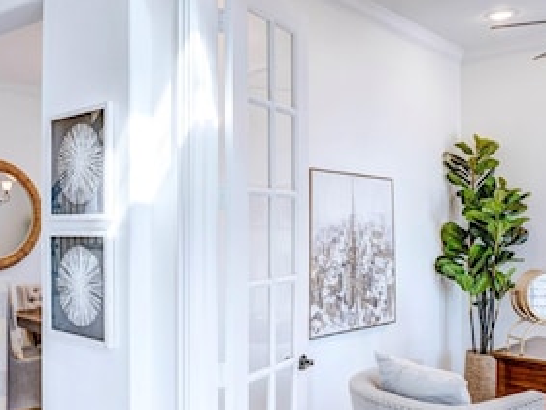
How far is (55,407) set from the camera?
7.99 ft

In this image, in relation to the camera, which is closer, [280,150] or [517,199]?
[280,150]

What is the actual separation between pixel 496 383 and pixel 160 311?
3.05 m

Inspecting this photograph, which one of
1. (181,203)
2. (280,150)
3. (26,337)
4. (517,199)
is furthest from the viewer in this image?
(517,199)

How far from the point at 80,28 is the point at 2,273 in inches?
164

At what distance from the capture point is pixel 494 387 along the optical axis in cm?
450

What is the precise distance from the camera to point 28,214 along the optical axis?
5.99 meters

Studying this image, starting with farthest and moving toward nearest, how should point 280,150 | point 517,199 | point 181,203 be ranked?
point 517,199, point 280,150, point 181,203

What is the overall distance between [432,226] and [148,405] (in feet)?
11.0

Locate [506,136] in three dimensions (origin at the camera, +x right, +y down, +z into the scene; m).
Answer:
(1.86, -0.55, 5.34)

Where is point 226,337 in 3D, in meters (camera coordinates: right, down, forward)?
(-0.17, 0.48, 2.15)

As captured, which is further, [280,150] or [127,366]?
[280,150]

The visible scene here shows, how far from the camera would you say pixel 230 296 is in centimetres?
215

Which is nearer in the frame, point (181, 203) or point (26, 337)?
point (181, 203)

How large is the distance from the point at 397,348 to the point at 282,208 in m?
2.39

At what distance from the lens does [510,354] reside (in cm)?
428

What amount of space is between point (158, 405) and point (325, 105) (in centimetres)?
231

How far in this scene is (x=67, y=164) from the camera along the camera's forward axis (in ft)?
7.85

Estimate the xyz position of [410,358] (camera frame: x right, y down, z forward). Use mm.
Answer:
(991, 1145, 4684)

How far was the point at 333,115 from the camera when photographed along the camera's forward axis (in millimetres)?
3945

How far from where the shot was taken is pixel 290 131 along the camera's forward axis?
262cm

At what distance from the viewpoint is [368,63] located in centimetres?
431

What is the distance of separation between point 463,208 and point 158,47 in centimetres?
344
